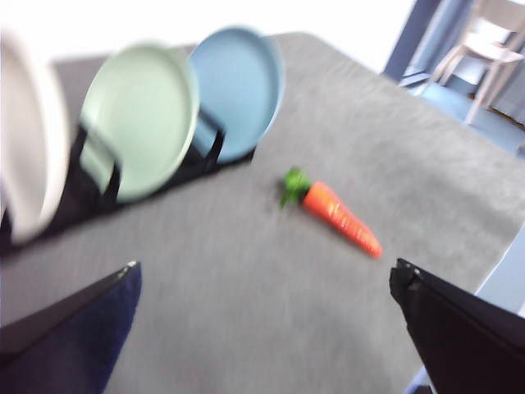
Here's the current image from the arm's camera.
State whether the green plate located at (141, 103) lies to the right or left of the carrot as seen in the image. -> Left
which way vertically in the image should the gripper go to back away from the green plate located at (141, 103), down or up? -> Down
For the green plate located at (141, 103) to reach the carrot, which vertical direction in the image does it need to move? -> Down
